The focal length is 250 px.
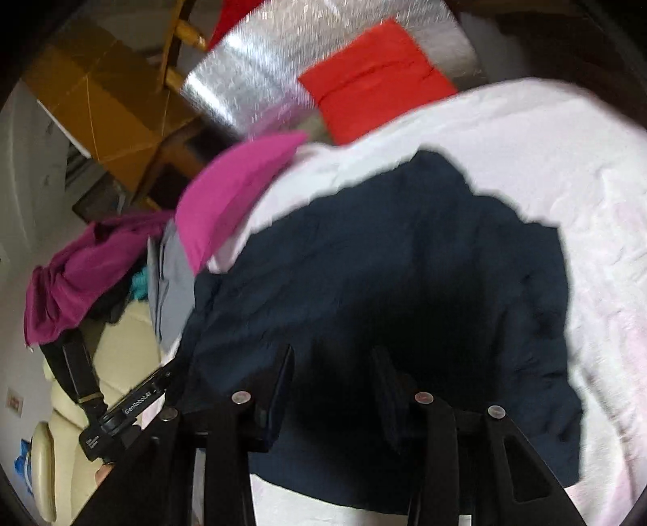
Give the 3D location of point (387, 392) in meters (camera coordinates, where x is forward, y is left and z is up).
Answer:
(0.080, -0.021, -0.037)

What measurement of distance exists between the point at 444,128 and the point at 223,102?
852mm

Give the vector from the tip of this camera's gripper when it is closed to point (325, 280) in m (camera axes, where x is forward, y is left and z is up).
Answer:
(0.083, 0.003, 0.041)

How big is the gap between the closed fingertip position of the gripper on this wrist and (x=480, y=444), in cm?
8.9

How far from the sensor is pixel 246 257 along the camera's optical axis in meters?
0.32

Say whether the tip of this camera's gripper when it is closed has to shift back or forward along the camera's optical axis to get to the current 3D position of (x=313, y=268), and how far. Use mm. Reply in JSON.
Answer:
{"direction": "forward", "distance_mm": 102}

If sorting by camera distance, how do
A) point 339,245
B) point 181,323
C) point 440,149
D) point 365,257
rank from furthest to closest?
point 181,323 → point 440,149 → point 339,245 → point 365,257

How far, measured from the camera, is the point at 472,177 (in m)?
0.24

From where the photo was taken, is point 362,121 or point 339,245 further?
point 362,121

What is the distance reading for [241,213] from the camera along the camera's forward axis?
1.830 feet

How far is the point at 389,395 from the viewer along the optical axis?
0.257ft

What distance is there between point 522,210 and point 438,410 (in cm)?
22.4

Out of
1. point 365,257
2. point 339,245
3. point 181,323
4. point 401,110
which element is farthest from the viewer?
point 181,323

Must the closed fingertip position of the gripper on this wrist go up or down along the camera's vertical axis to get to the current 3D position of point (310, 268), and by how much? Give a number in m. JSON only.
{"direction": "up", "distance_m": 0.052}

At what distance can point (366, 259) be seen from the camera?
19.5cm

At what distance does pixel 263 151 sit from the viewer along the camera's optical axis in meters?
0.49

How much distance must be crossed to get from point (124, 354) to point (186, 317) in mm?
274

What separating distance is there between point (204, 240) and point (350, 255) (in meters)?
0.44

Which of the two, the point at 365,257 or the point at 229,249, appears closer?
the point at 365,257

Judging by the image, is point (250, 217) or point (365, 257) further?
point (250, 217)

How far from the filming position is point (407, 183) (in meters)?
0.21

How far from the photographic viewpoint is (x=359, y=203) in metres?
0.23

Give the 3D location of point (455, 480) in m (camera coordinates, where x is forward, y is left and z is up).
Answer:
(0.038, -0.030, -0.045)

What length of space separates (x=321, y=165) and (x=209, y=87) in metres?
0.67

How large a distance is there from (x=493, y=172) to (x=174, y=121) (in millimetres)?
1111

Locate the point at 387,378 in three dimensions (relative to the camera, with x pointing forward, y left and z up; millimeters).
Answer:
(87, -22, -35)

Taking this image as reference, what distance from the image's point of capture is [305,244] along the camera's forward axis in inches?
10.25
